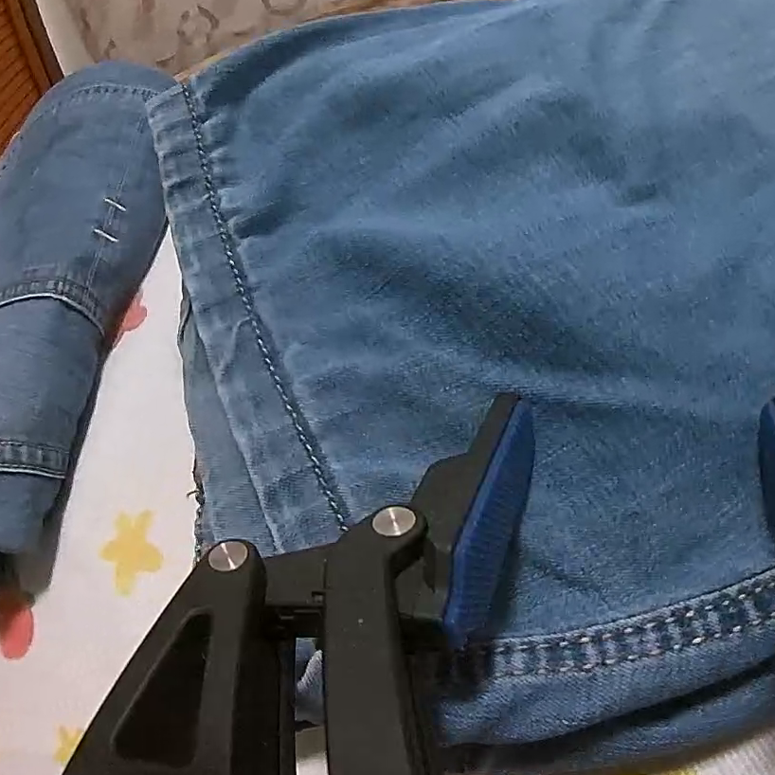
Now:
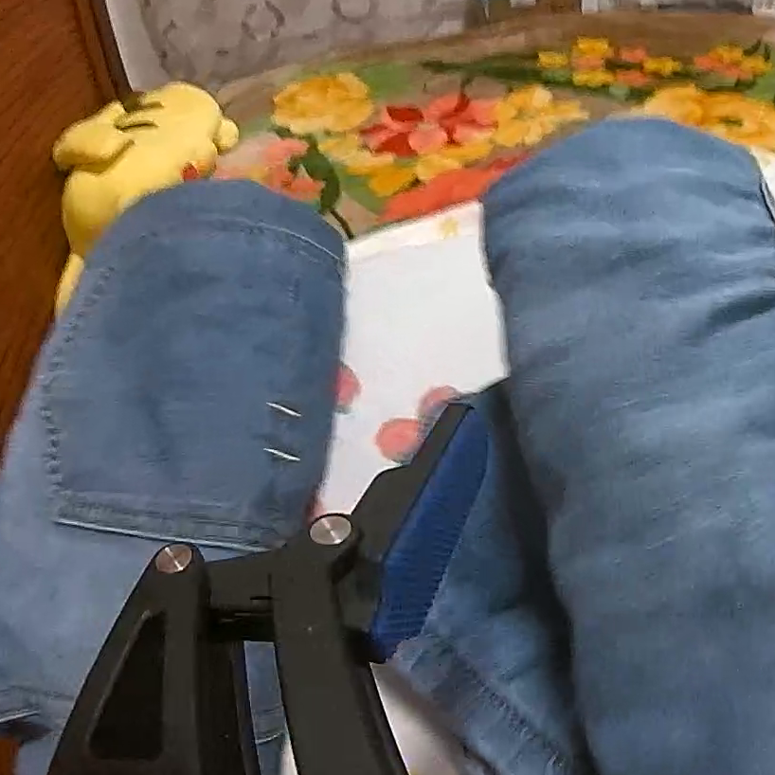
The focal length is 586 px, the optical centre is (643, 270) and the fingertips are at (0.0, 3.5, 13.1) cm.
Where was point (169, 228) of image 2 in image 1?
[57, 103]
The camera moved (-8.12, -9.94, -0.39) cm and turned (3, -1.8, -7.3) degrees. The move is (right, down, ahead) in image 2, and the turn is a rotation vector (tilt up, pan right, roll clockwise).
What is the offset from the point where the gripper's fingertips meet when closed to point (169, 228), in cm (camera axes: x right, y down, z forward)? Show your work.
Match in image 1: (57, 103)
Lens distortion: too large to triangulate
Depth ≈ 20.3 cm
Right of the camera ≈ -21.8 cm
Down from the camera ≈ -1.9 cm
From the fingertips = (right, down, depth) − fingertips = (-21.8, -1.9, 20.3) − (0.0, 3.5, 13.1) = (-21.8, -5.4, 7.2) cm
Between the fingers? no
